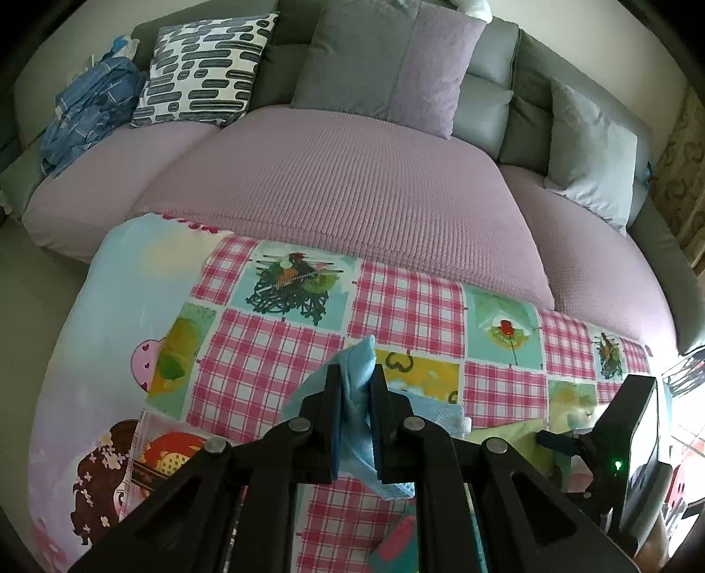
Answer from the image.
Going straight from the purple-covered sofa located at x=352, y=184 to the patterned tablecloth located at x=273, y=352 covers 28.2 centimetres.
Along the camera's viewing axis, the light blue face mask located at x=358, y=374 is 10.8 centimetres out.
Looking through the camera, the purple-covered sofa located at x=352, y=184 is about 38.7 centimetres away.
